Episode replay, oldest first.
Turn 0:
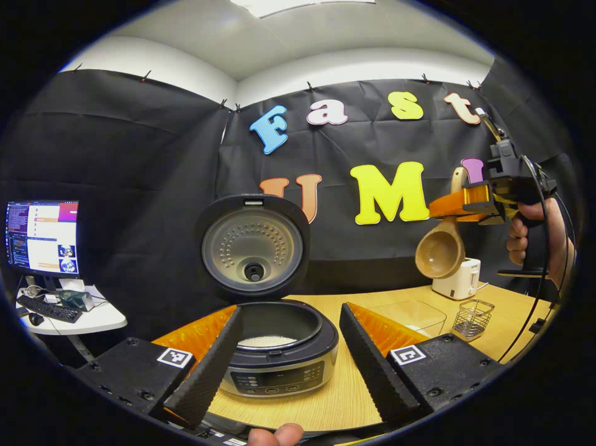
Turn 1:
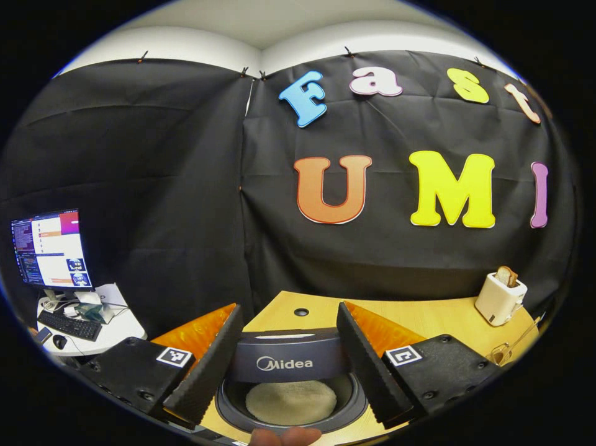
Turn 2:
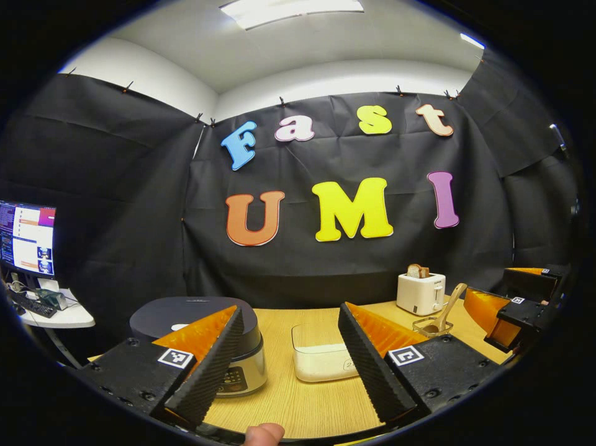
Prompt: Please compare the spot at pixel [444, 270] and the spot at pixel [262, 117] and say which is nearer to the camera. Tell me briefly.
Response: I'd say the spot at pixel [444, 270].

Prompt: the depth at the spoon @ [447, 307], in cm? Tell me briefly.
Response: Close to 27.1 centimeters.

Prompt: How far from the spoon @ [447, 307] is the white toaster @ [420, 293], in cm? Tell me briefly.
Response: About 28.4 centimeters apart.

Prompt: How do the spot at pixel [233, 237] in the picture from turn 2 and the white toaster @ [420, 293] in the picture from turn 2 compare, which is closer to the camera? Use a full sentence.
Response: The white toaster @ [420, 293] in the picture from turn 2 sits closer.

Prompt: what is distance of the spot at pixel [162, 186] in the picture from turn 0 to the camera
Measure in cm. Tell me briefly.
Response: I'd say 76.3 centimeters.

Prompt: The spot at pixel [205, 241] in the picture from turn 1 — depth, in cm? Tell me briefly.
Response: 80.1 centimeters or so.

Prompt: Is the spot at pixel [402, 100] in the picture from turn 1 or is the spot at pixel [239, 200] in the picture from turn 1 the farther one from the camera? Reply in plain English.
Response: The spot at pixel [239, 200] in the picture from turn 1, by depth.

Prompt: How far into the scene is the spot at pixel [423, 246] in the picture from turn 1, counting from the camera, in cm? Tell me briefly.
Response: Roughly 55.9 centimeters.

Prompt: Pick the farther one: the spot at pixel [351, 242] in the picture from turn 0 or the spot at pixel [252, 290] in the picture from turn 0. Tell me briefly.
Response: The spot at pixel [351, 242] in the picture from turn 0.

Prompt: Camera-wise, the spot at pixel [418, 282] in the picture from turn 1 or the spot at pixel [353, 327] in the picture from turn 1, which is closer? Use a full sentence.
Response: The closer one is the spot at pixel [353, 327] in the picture from turn 1.

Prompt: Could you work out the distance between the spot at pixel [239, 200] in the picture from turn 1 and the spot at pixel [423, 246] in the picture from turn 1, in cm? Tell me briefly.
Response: About 81.1 centimeters.

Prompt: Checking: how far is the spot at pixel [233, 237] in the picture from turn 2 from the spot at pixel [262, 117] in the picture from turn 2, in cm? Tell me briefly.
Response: That's roughly 81.5 centimeters.

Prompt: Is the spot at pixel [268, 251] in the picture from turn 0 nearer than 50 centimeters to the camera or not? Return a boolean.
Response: True

